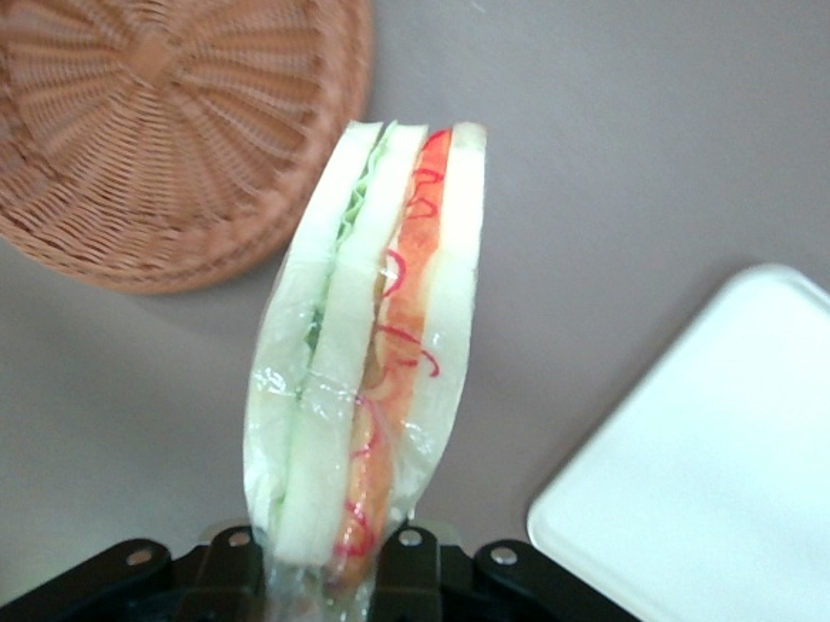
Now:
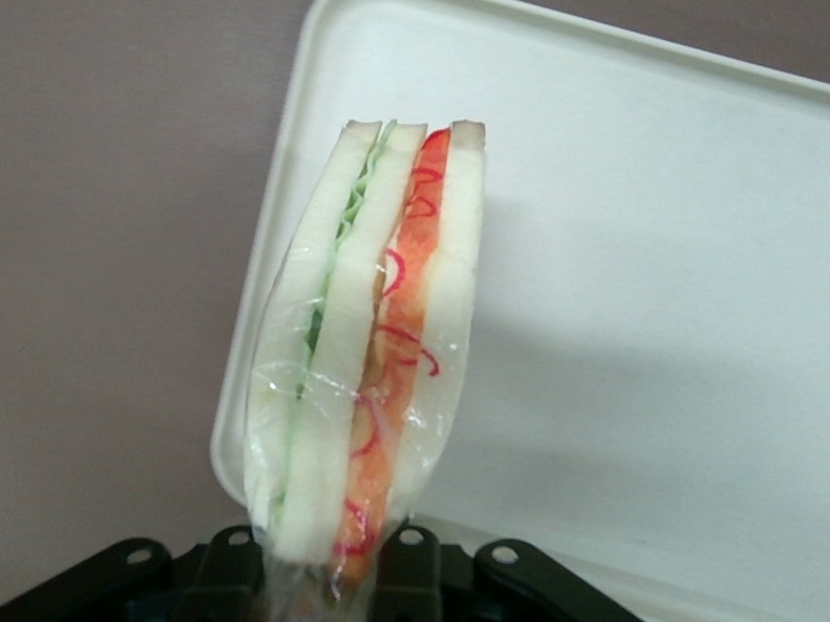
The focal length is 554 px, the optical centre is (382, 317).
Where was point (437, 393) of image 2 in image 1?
moved
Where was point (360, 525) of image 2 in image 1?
moved
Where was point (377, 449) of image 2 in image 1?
moved
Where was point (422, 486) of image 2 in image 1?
moved
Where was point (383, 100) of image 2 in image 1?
[755, 343]
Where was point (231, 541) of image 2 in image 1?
on the gripper
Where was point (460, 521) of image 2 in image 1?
[665, 603]
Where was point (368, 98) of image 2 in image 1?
[745, 338]
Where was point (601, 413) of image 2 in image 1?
[789, 572]
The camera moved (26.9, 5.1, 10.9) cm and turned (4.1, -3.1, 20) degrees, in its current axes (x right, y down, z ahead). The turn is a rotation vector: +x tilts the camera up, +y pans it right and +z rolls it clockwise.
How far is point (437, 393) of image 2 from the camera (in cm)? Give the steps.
Match in image 1: it moved, so can't triangulate
Estimated depth ≈ 13.4 cm
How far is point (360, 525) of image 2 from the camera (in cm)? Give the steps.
Match in image 1: it moved, so can't triangulate
Estimated depth ≈ 11.8 cm
